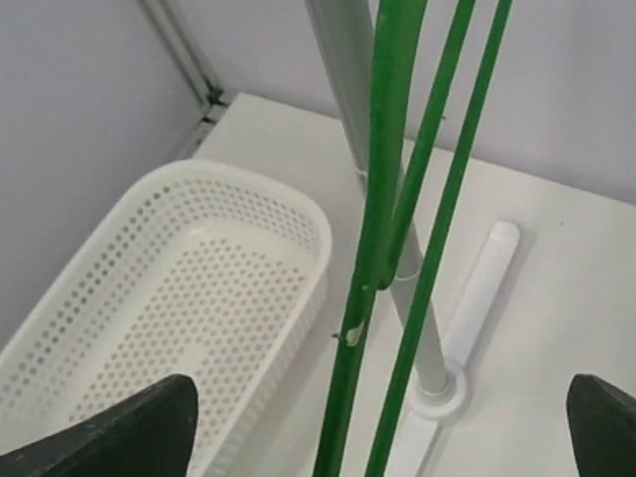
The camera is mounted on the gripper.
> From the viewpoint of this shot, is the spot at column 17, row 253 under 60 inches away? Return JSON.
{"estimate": true}
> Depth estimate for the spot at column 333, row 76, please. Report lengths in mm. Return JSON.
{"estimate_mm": 234}
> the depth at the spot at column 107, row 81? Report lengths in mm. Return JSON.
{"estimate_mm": 765}
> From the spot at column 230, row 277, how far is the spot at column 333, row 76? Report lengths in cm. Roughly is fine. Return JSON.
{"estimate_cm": 48}
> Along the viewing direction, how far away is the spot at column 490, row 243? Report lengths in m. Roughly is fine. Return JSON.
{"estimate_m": 0.62}
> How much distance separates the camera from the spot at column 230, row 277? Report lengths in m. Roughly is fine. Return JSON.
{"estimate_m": 0.70}
